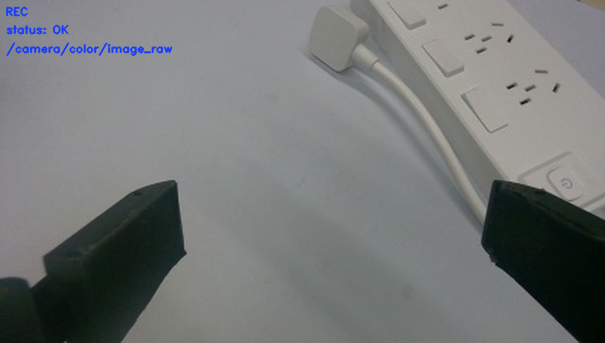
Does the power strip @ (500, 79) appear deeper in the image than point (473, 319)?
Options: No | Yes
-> Yes
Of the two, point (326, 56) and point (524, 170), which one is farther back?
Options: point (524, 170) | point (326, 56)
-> point (326, 56)
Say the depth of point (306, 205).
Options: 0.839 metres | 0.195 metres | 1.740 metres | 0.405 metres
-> 0.195 metres
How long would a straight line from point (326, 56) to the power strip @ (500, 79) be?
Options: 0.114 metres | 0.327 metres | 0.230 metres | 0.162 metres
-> 0.114 metres
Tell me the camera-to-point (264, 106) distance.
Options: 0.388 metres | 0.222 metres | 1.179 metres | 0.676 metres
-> 0.222 metres
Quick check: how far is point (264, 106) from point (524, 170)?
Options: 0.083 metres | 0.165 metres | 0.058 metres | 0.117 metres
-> 0.165 metres
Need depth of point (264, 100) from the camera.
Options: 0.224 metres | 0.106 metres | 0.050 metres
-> 0.224 metres
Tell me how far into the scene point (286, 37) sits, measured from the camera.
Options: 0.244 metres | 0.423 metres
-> 0.244 metres
